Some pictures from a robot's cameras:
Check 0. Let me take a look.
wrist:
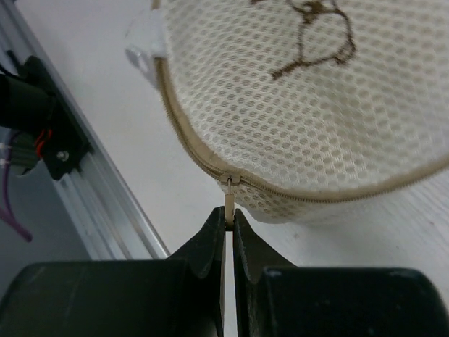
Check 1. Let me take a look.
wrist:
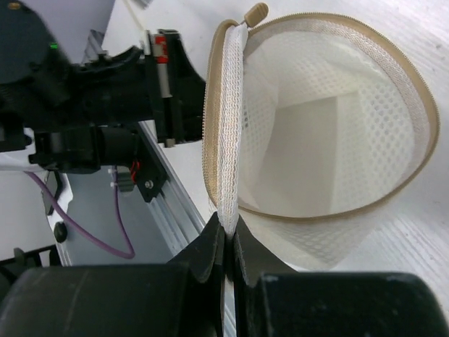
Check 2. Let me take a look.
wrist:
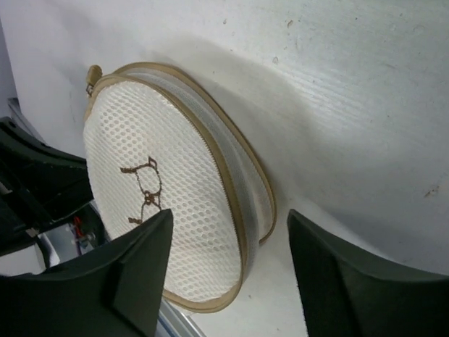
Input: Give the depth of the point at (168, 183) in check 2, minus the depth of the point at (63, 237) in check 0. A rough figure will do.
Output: -19 centimeters
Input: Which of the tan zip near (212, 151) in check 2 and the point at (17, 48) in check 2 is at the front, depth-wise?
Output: The tan zip near (212, 151) in check 2
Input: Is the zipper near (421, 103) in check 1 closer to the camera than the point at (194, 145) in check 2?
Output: No
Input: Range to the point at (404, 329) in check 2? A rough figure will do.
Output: 5 centimeters
